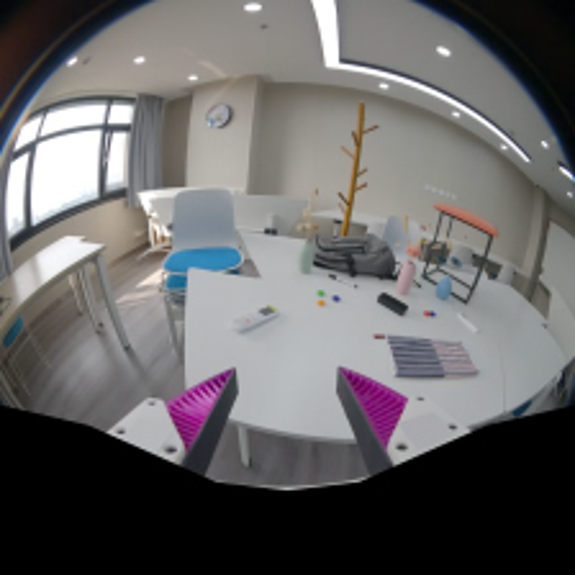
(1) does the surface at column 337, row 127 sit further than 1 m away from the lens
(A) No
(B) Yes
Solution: B
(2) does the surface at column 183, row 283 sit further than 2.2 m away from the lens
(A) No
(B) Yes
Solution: A
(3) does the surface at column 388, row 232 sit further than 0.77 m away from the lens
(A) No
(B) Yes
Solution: B
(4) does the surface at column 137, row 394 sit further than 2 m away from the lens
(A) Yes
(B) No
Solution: B
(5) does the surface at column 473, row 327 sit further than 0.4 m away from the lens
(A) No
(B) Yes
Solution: B
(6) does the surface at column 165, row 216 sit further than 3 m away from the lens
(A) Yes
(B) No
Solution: B
